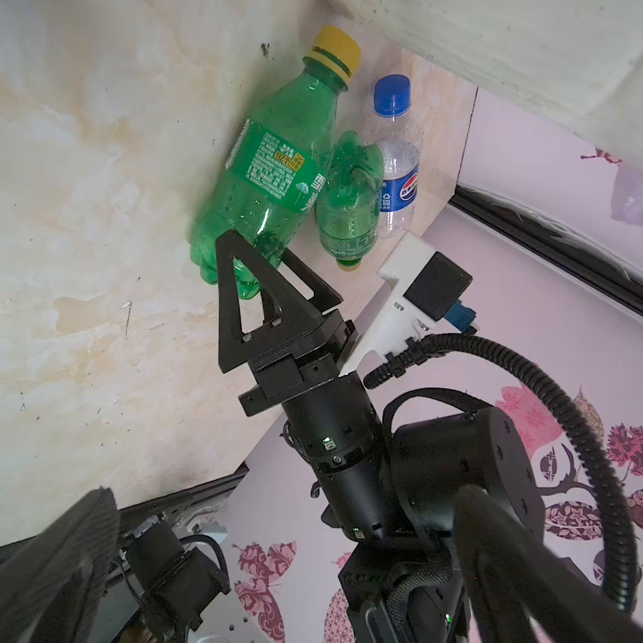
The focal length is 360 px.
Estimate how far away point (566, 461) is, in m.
0.628
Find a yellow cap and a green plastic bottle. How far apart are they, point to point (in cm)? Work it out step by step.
Yellow cap: at (335, 50), depth ~ 21.5 cm
Green plastic bottle: at (277, 164), depth ~ 22.8 cm
Gap across the image ~ 6.9 cm
Depth gap = 22.8 - 21.5 = 1.3 cm
Total distance = sqrt(gap across the image**2 + depth gap**2) = sqrt(6.9**2 + 1.3**2) = 7.0 cm
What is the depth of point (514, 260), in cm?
73.3
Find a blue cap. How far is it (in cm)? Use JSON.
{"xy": [391, 95], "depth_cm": 30.3}
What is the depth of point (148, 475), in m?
0.444
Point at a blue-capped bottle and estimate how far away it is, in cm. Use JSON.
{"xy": [391, 130], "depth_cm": 32.8}
